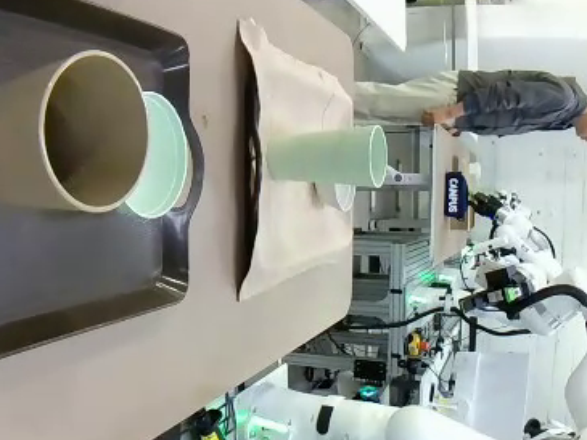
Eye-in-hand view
- Please compare the surface at <221, 236> and the surface at <414, 338> and say which is nearer to the camera. Reply in plain English.
- Should be the surface at <221, 236>.
- Depth of the surface at <404, 341> from the viewer? Reply in plain English.
- 8.2 feet, roughly.
- Could you estimate how much farther the surface at <586, 227> is from the camera than the surface at <266, 207>? Reply in plain English.
- It's 13.5 feet farther away.
- From this vantage point, how far off is the surface at <388, 8>? Reply in plain English.
- The camera is 5.0 feet from the surface at <388, 8>.
